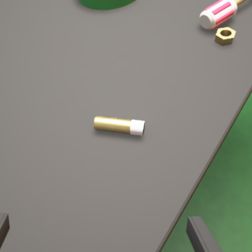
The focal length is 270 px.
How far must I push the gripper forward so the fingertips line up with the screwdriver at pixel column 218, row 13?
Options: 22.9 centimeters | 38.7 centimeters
22.9 centimeters
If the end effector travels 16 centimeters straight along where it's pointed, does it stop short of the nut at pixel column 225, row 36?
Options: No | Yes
Yes
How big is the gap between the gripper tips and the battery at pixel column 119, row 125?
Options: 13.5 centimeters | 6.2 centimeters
13.5 centimeters
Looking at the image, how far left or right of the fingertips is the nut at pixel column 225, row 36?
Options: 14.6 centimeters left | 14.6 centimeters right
14.6 centimeters right
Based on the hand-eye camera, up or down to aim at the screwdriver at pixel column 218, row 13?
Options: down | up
up
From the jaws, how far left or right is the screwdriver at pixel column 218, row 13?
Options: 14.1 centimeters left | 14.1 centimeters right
14.1 centimeters right
